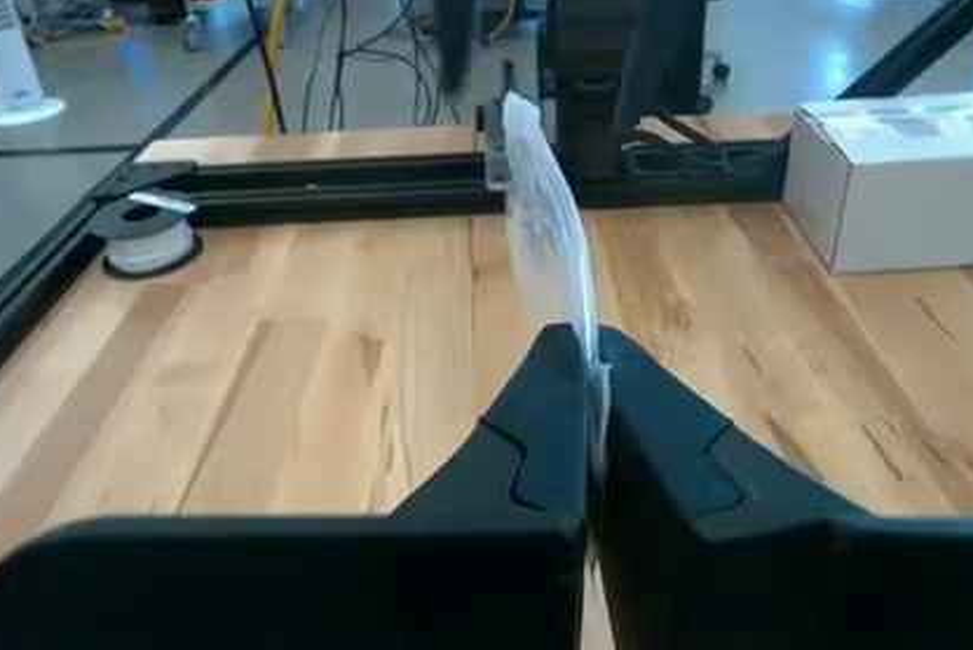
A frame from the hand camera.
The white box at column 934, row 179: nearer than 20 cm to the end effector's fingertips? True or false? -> False.
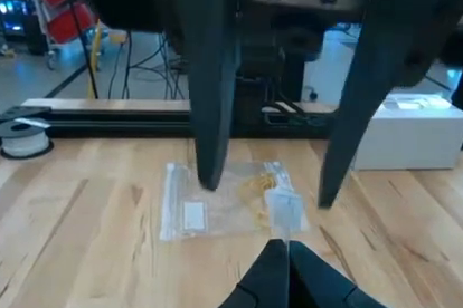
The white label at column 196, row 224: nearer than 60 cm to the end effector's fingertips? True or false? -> True.
